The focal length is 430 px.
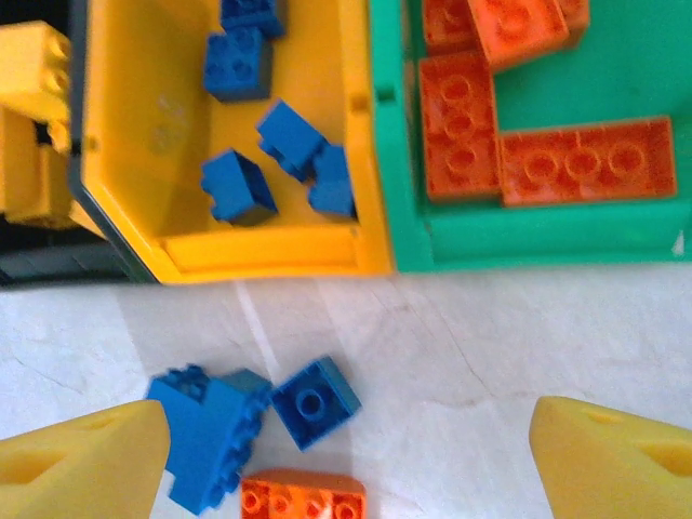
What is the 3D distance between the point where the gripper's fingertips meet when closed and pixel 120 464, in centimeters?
4.5

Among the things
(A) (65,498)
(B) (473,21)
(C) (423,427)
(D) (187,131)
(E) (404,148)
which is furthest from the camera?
(D) (187,131)

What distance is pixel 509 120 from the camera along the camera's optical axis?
0.669ft

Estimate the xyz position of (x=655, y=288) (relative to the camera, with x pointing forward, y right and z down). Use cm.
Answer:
(18.5, 13.8, 1.2)

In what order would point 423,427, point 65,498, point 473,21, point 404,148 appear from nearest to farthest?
point 65,498 < point 404,148 < point 473,21 < point 423,427

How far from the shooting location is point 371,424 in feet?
0.701

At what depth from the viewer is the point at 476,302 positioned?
20.5cm

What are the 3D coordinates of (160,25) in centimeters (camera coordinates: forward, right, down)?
(20.9, -9.0, -11.7)

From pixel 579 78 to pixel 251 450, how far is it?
0.249 meters

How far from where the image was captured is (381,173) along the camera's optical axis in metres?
0.148

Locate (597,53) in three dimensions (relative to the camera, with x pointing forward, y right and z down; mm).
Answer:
(196, 120, -97)

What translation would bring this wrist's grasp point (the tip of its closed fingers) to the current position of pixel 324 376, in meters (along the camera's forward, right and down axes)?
(0.106, -0.009, 0.019)

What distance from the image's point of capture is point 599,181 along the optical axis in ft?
0.570

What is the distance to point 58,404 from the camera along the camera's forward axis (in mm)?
268

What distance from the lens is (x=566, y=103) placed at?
19.8 centimetres

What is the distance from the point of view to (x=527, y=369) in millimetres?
196

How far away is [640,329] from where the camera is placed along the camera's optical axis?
7.28 inches

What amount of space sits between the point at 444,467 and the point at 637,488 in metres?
0.156

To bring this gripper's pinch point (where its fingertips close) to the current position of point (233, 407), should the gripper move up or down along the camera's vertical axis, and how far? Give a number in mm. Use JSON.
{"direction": "down", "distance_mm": 34}

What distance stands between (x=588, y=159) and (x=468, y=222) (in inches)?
2.46

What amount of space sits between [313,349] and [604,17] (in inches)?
8.42

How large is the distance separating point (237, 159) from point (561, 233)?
0.481 feet

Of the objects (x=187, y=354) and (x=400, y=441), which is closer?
(x=400, y=441)

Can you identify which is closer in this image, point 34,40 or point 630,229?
point 630,229

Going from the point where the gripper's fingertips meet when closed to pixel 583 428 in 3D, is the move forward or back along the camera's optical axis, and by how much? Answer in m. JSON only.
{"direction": "back", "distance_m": 0.019}

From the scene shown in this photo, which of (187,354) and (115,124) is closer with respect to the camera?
(115,124)

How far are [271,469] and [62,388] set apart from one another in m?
0.152
